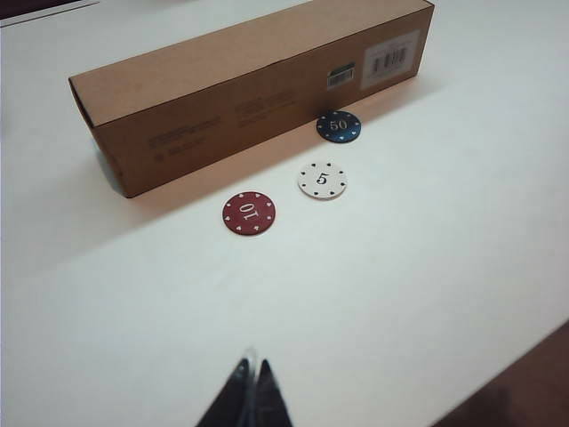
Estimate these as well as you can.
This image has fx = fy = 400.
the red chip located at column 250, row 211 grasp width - 38mm.
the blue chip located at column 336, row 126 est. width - 37mm.
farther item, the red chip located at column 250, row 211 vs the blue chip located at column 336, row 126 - The blue chip.
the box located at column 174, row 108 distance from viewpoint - 270mm.
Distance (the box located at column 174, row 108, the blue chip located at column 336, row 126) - 139mm.
